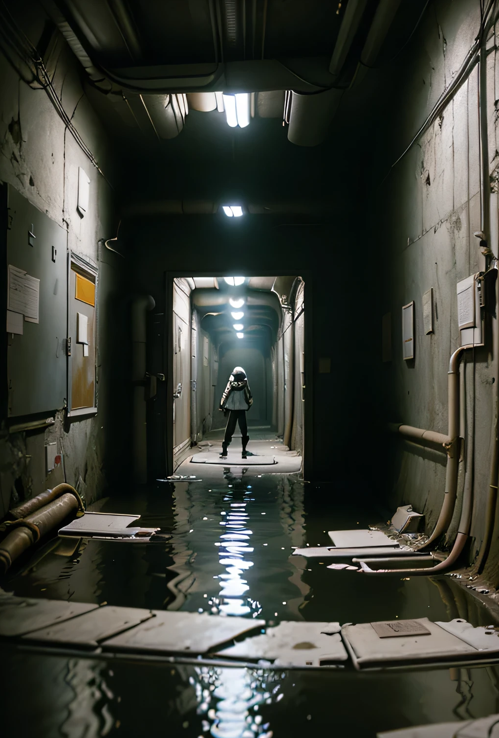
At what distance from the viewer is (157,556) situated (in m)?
3.37

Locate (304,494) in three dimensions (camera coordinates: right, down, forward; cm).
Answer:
(60, 137, 547)

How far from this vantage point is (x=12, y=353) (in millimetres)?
3323

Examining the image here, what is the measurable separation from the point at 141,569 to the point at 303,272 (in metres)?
4.33

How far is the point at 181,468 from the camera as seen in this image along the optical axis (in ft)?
23.5

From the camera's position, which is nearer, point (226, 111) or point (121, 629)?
point (121, 629)

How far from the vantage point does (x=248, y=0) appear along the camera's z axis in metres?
3.62

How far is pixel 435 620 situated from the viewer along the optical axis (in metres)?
2.38

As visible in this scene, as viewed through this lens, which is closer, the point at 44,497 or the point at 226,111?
the point at 44,497

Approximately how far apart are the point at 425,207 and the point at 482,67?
1.11 meters

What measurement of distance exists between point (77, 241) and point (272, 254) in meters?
2.58

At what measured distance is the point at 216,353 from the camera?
18.8 m

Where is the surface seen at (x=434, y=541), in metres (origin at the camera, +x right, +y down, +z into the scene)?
(1.26, 1.17, 3.41)

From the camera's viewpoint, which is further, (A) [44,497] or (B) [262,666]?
(A) [44,497]

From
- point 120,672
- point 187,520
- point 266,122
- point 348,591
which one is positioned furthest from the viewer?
point 266,122

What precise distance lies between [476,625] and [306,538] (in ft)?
5.28

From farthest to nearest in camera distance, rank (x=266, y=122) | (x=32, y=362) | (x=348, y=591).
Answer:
(x=266, y=122)
(x=32, y=362)
(x=348, y=591)

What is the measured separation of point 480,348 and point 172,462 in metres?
4.38

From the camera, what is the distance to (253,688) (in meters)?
1.80

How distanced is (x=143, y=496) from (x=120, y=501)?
30cm

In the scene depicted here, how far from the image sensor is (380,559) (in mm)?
3292

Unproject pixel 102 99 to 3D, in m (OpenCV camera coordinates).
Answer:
(-1.39, -2.55, 4.78)

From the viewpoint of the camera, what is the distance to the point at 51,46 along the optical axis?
3802 mm
